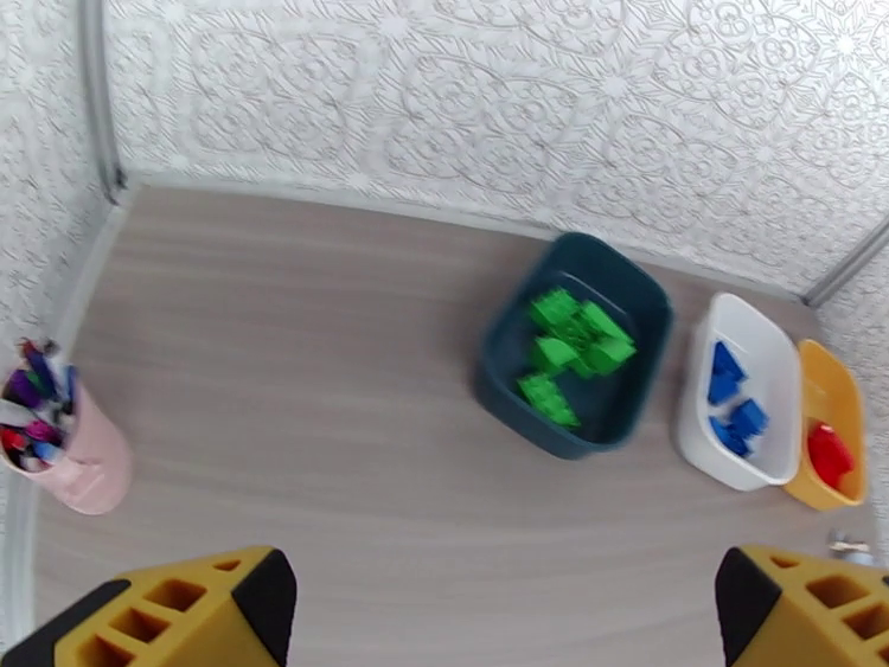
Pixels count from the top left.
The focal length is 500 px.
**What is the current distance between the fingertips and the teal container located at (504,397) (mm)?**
339 millimeters

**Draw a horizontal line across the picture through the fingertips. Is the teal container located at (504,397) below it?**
no

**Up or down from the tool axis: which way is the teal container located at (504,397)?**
down

